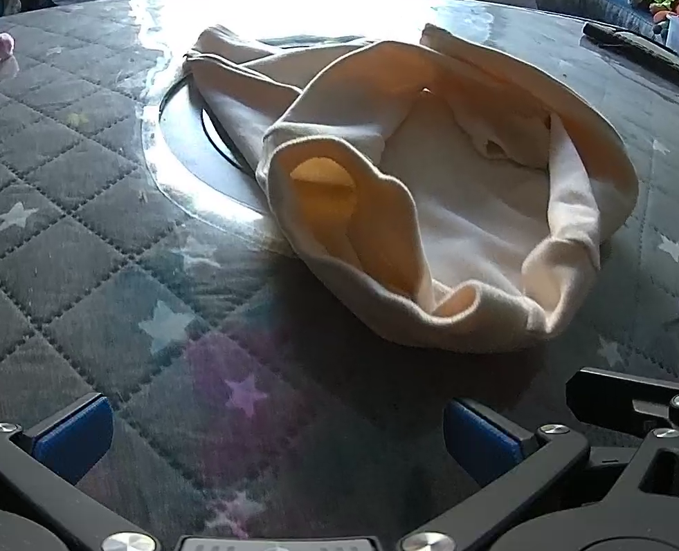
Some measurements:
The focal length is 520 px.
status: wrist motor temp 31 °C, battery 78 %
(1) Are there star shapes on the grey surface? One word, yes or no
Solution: Yes
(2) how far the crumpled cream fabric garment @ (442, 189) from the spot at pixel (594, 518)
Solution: 23.2 cm
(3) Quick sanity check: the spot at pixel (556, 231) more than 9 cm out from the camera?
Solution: yes
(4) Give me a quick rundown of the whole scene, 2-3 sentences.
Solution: A crumpled cream cloth item sits on a grey quilted-pattern surface printed with stars, with bright light glaring off the far side. Two dark gripper fingers with blue pads reach in from the bottom edge. There's a dark elongated object at the top right and a bit of something pink at the left edge.
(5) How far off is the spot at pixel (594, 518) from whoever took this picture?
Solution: 6.4 cm
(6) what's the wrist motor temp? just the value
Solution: 31 °C
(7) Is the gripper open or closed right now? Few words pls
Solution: Open, jaws apart
